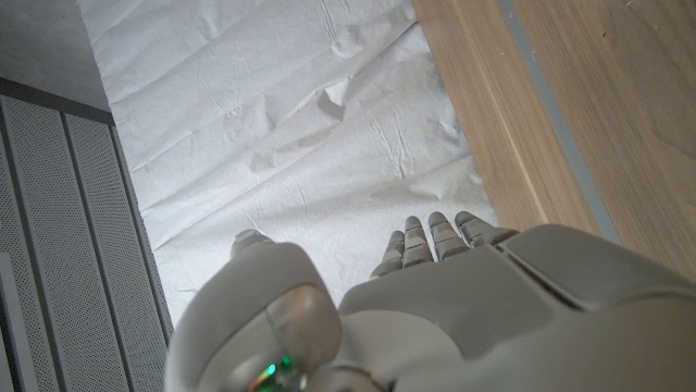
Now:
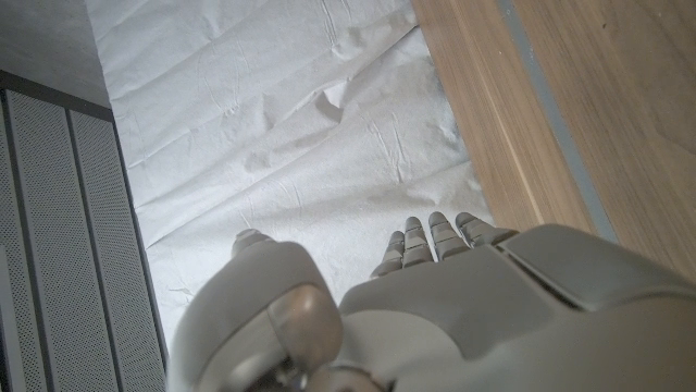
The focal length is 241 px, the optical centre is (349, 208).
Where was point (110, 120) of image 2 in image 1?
[107, 123]
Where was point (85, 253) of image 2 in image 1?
[88, 256]
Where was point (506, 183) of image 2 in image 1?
[507, 177]
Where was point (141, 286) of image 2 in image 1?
[146, 288]
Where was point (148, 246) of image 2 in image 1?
[155, 248]
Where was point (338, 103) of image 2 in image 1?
[340, 102]
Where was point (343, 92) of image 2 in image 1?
[344, 90]
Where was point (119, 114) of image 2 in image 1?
[119, 118]
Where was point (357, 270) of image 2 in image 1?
[363, 265]
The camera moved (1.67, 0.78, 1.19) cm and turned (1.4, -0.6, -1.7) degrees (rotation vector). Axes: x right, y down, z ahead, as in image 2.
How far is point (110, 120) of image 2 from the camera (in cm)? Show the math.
Match in image 1: (107, 123)
Lens distortion: small, but non-square pixels can throw off triangulation
Estimated depth ≈ 141.2 cm
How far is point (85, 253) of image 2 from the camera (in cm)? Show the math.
Match in image 1: (88, 256)
Lens distortion: small
Without the rotation = (88, 256) rotated by (-1.4, 0.6, 1.7) degrees = (91, 254)
Parallax in x = 91 - 85 = 6 px, too small to triangulate
Estimated depth ≈ 110.6 cm
